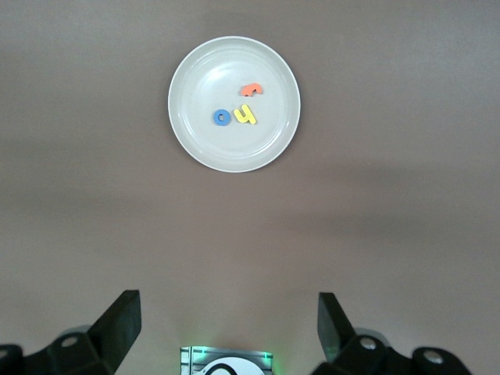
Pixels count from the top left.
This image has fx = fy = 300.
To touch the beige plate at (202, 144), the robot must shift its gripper 2.5 in left, 3.6 in up and 13.2 in forward.
